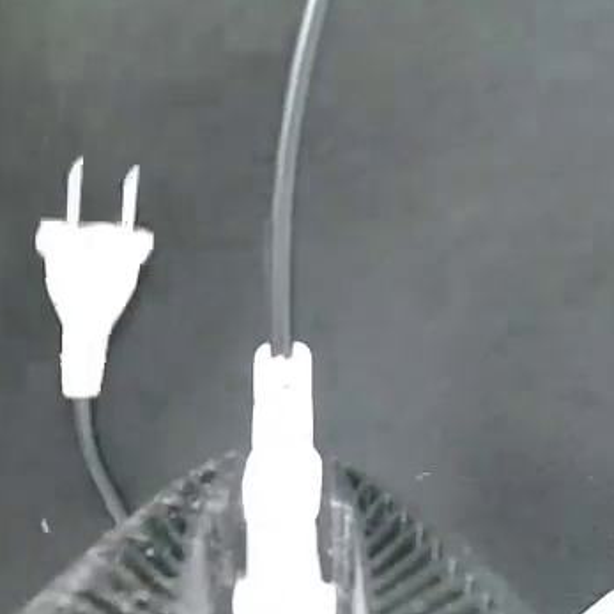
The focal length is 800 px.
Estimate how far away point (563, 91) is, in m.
0.193
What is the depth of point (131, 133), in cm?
19.0
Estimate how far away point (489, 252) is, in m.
0.198
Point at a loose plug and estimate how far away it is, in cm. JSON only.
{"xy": [91, 280], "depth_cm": 18.7}
